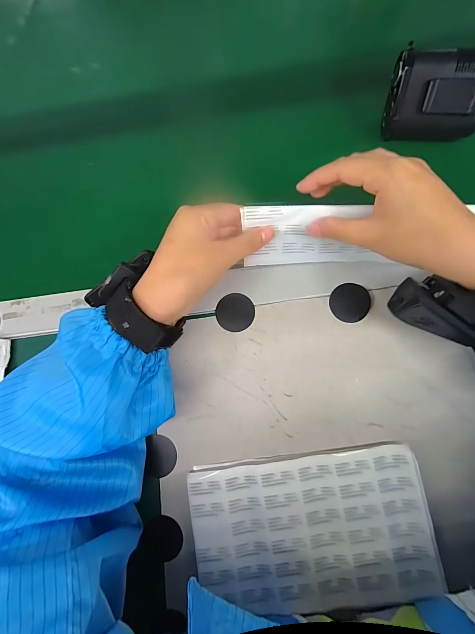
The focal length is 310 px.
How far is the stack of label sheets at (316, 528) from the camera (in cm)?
26.3
